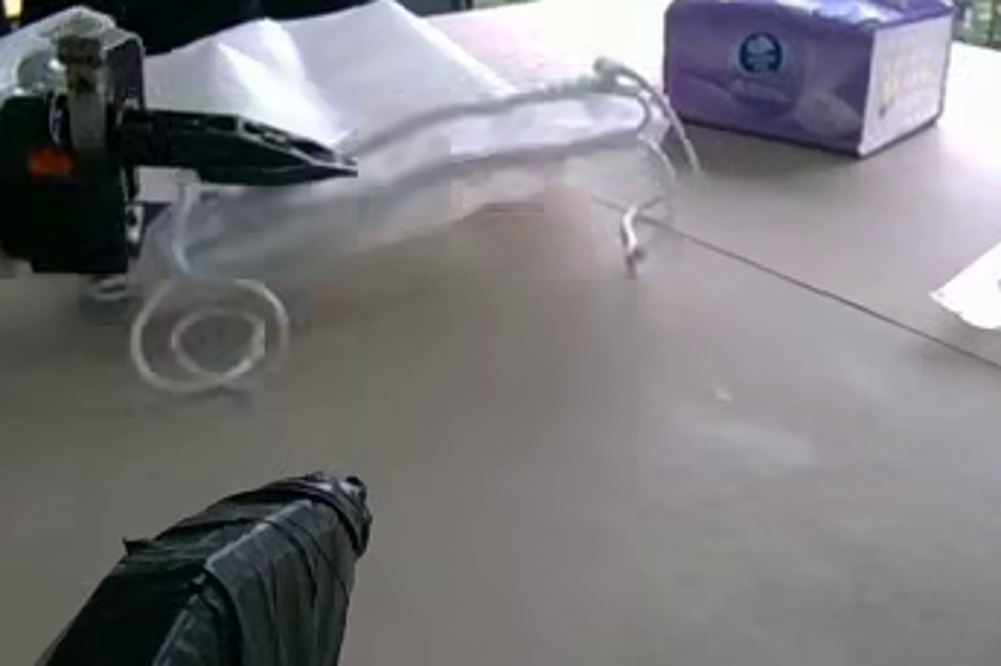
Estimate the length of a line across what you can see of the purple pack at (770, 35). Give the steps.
Actual size ≈ 14.3 cm
Endpoints: (667, 15), (946, 71)
Apparent size = √((946 - 667)² + (71 - 15)²) = 285 px
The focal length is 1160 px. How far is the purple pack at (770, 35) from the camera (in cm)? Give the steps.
Distance = focal length × actual size / apparent size = 1160 × 14.3 / 285 = 58.2 cm
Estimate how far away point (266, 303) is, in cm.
39.0
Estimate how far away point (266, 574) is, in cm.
8.1
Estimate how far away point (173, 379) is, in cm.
34.6
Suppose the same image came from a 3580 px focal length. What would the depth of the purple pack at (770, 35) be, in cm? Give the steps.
Distance = focal length × actual size / apparent size = 3580 × 14.3 / 285 = 179.6 cm
